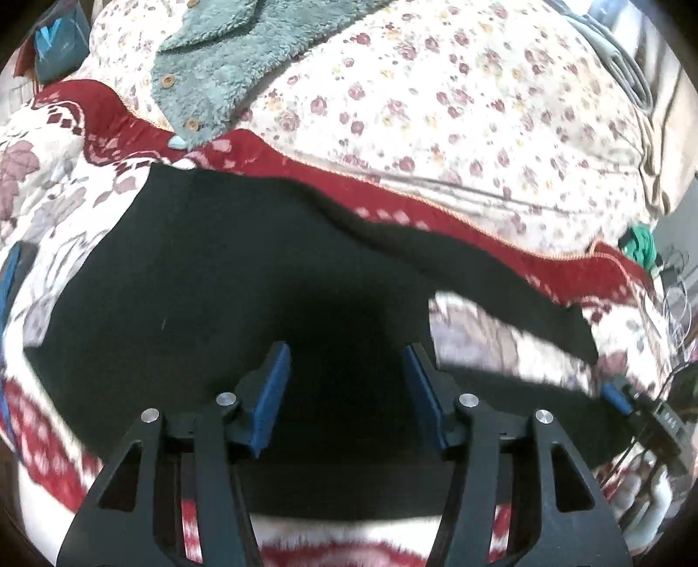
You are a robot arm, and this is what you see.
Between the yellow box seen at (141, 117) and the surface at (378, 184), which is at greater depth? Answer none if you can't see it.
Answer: none
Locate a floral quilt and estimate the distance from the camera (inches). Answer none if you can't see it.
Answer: (436, 100), 12.9 inches
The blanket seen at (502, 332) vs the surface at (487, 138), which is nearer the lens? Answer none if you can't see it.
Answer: The blanket seen at (502, 332).
